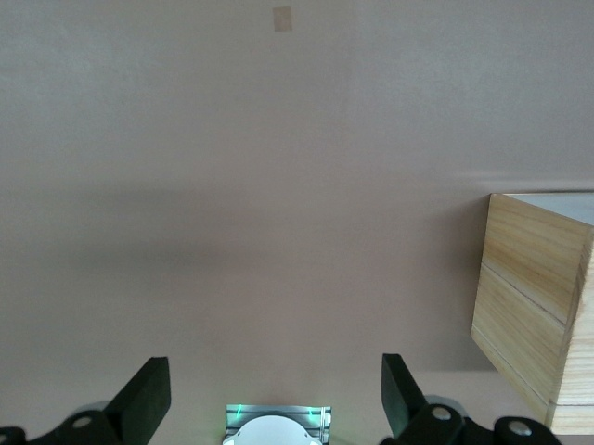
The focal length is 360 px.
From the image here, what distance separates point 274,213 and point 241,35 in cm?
25.2

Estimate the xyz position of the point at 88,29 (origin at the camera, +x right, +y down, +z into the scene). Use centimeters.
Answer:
(-28.4, -26.5, 47.9)

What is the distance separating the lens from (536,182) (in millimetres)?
548

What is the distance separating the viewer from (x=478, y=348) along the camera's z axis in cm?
62.8

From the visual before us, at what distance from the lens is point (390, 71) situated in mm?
499

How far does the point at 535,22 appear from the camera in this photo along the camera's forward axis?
48.4 centimetres

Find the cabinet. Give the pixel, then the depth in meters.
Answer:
[529,297], 0.472 meters

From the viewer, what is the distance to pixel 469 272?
1.926ft

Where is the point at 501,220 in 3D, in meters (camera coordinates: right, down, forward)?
(0.300, -0.009, 0.532)

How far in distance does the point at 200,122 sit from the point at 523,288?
50.4 cm

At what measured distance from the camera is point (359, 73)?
1.638 ft

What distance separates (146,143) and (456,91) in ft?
1.48

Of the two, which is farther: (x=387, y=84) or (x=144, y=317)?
(x=144, y=317)

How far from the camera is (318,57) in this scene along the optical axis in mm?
493

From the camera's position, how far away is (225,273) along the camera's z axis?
1.913ft

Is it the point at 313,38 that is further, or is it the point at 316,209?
the point at 316,209

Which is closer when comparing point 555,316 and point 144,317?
point 555,316

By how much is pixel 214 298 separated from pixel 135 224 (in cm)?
17.2
